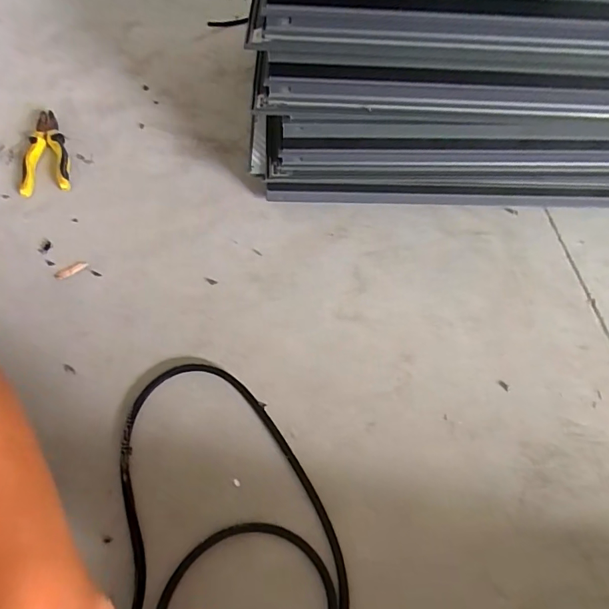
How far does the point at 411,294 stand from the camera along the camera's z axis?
23.76 inches

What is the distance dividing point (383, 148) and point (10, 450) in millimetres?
510

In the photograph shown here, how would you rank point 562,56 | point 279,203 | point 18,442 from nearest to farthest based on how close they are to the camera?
1. point 18,442
2. point 562,56
3. point 279,203

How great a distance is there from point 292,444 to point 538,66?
503mm

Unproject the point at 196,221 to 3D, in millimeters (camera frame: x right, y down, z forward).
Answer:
(-159, -122, 661)

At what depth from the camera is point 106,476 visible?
468mm

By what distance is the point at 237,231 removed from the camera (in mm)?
648

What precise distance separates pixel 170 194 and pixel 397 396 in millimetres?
441

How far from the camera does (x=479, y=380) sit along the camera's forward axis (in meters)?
0.536

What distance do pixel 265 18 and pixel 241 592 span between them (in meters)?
0.563

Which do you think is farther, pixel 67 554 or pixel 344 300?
pixel 344 300

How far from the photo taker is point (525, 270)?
61.9 centimetres

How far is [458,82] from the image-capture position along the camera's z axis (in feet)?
1.713

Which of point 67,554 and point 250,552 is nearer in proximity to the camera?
point 67,554

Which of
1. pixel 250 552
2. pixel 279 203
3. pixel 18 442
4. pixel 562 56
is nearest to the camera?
pixel 18 442

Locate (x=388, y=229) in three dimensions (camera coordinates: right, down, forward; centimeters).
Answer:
(12.3, -11.0, 66.1)

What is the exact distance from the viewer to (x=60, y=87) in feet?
2.766

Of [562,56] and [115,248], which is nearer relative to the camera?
[562,56]

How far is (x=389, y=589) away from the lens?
418 millimetres

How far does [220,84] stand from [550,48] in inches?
22.54

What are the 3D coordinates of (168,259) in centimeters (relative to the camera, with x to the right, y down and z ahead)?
(-19.1, -6.3, 63.1)

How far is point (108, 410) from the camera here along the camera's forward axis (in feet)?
1.664

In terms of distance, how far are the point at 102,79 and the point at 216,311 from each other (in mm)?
571
